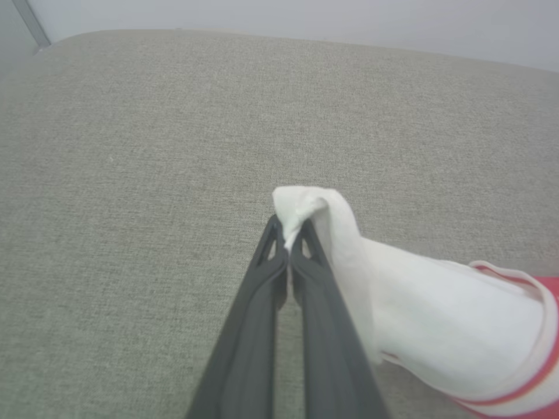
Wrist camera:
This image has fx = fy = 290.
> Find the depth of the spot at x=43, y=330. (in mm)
Roughly 159 mm.
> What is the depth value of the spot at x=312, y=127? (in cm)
I'd say 24.1 cm.
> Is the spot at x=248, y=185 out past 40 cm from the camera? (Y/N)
N.
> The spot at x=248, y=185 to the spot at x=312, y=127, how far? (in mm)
roughly 81 mm
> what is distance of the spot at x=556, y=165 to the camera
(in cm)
21.8 cm from the camera.
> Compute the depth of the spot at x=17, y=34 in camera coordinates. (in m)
Its depth is about 0.516 m.
